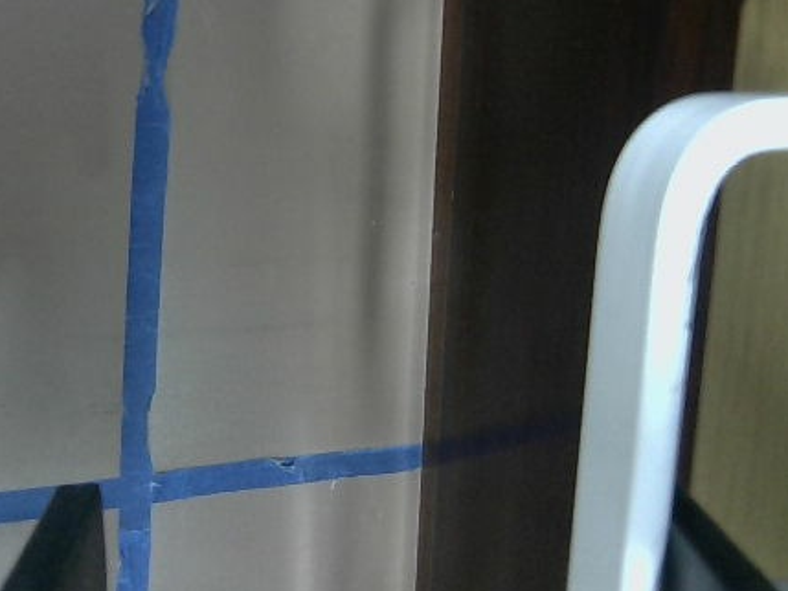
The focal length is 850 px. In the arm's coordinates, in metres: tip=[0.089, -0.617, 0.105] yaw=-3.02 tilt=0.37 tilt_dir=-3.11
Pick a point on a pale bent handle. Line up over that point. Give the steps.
Pale bent handle: pixel (675, 164)
Spot straight below the gripper: (199, 330)
Offset right in the picture ≈ 0.042 m
Offset up in the picture ≈ 0.064 m
Picture right, in the arm's axes = (cos(yaw), sin(yaw)) = (cos(-3.02), sin(-3.02)) = (-0.993, -0.121)
Picture up, in the arm's axes = (-sin(yaw), cos(yaw)) = (0.121, -0.993)
Move = offset right * picture right + offset up * picture up = 0.042 * (-0.993, -0.121) + 0.064 * (0.121, -0.993) = (-0.034, -0.069) m
Goal = tip + move = (0.089, -0.617) + (-0.034, -0.069) = (0.055, -0.686) m
Distance to move = sqrt((-0.034)^2 + (-0.069)^2) = 0.077 m
Lined up already (within 0.02 m)? 0.077 >= 0.02, so no
